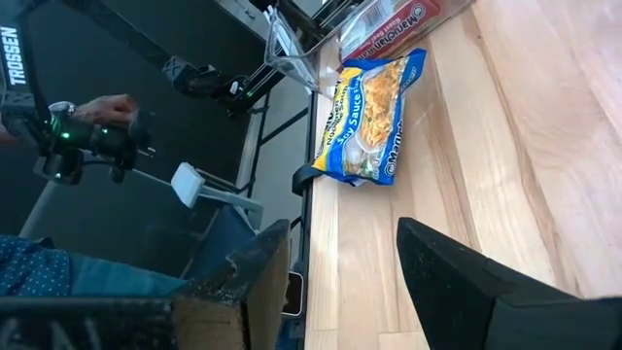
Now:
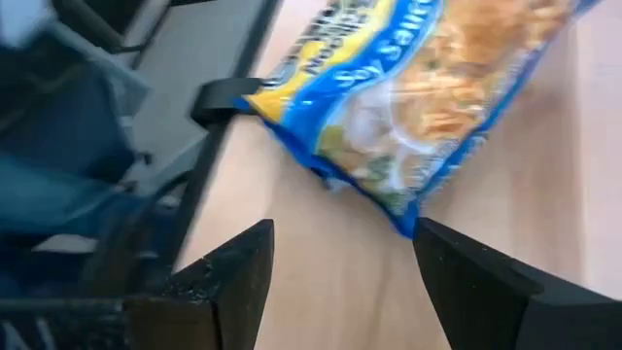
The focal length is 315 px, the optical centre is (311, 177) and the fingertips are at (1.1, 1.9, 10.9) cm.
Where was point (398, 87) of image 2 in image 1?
[360, 133]
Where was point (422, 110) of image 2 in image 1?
[371, 138]
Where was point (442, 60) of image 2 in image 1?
[372, 116]
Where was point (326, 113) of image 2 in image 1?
[340, 156]
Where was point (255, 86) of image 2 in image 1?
[313, 161]
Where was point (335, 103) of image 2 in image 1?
[342, 151]
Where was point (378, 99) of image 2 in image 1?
[354, 142]
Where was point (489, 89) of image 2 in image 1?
[389, 118]
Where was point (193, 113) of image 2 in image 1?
[293, 189]
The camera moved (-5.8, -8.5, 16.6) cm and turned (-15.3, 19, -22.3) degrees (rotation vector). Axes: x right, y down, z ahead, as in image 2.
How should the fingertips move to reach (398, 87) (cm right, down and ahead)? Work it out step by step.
Match in image 1: (360, 133)
Lens distortion: small
With the camera's turn undone = (360, 133) rotated by (15.3, -19, 22.3) degrees = (288, 47)
Disparity in x = 288 - 398 = -110 px
Pixels from centre = 288 - 311 = -23 px
Depth = (focal length * move right - pixels from centre * move ahead) / disparity = (315 * (-5.8) - (-23) * 16.6) / (-110) = (-1827 - (-381.8)) / (-110) = -1445.2 / (-110) = 13.1 cm
Right of the camera = (x - centre x) * depth / focal length = (398 - 311) * 13.1 / 315 = 3.6 cm
Down from the camera = (y - centre y) * depth / focal length = (87 - 177) * 13.1 / 315 = -3.7 cm
From the fingertips = (right, down, depth) - fingertips = (3.6, -3.7, 13.1) - (1.1, 1.9, 10.9) = (2.5, -5.6, 2.2) cm
Between the fingers? no
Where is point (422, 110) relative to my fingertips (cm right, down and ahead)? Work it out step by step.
Match in image 1: (371, 138)
Lens distortion: small
With the camera's turn undone = (371, 138) rotated by (15.3, -19, 22.3) degrees = (296, 57)
Disparity in x = 296 - 422 = -126 px
Pixels from centre = 296 - 311 = -15 px
Depth = (focal length * move right - pixels from centre * move ahead) / disparity = (315 * (-5.8) - (-15) * 16.6) / (-126) = (-1827 - (-249)) / (-126) = -1578 / (-126) = 12.5 cm
Right of the camera = (x - centre x) * depth / focal length = (422 - 311) * 12.5 / 315 = 4.4 cm
Down from the camera = (y - centre y) * depth / focal length = (110 - 177) * 12.5 / 315 = -2.7 cm
From the fingertips = (right, down, depth) - fingertips = (4.4, -2.7, 12.5) - (1.1, 1.9, 10.9) = (3.3, -4.6, 1.6) cm
Between the fingers? no
